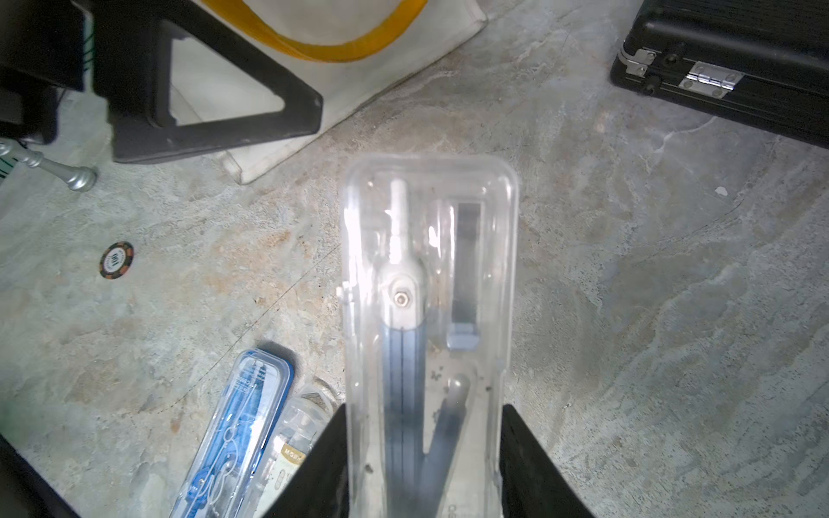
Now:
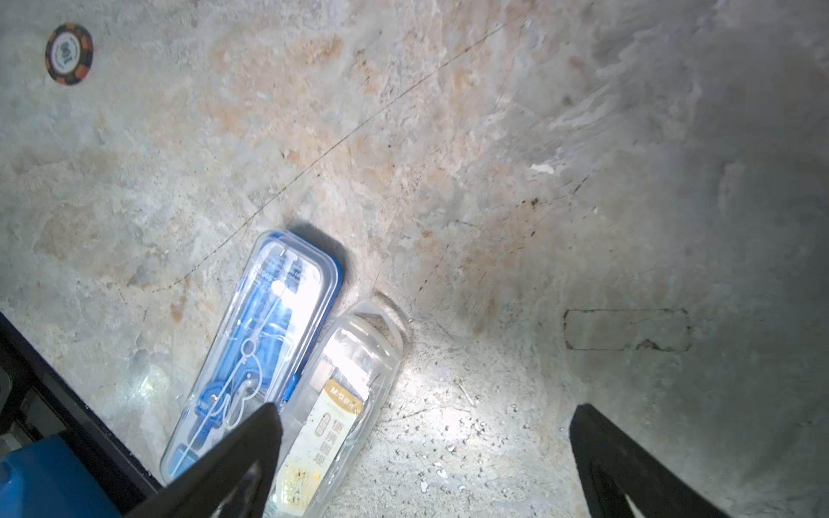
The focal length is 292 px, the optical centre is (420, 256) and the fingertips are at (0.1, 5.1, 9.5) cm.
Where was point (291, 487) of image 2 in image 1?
out of view
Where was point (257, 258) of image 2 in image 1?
[236, 370]
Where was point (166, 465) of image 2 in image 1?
out of view
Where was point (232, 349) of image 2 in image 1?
[217, 439]
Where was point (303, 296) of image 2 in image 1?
[267, 389]
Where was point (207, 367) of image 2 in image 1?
[196, 462]
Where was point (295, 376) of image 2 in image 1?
[261, 451]
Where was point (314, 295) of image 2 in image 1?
[274, 387]
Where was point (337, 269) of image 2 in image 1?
[290, 368]
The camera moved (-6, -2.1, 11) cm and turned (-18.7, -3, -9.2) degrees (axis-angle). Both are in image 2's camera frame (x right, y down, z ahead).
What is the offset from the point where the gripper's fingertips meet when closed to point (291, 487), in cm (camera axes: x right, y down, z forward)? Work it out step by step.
Match in image 1: out of view, so can't triangulate
Depth by eye ≈ 15.4 cm
Right of the camera ≈ -6.9 cm
Down from the camera ≈ 11.4 cm
Offset = (right, down, depth) − fingertips = (-6.9, 11.4, 15.4) − (0.1, 5.1, 9.5) = (-7.0, 6.3, 5.9) cm
If I closed now, would that point be between the fingertips? no
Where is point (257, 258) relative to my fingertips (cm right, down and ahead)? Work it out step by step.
Match in image 1: (236, 370)
Lens distortion: small, but non-square pixels can throw off triangulation
Depth by eye ≈ 16.3 cm
Right of the camera = (x − centre x) × depth ÷ focal length = (257 − 420) × 16.3 ÷ 292 = -9.1 cm
Down from the camera = (y − centre y) × depth ÷ focal length = (258 − 256) × 16.3 ÷ 292 = 0.1 cm
Offset = (right, down, depth) − fingertips = (-9.1, 0.1, 16.3) − (0.1, 5.1, 9.5) = (-9.2, -5.0, 6.8) cm
If I closed now, would that point be between the fingertips? no
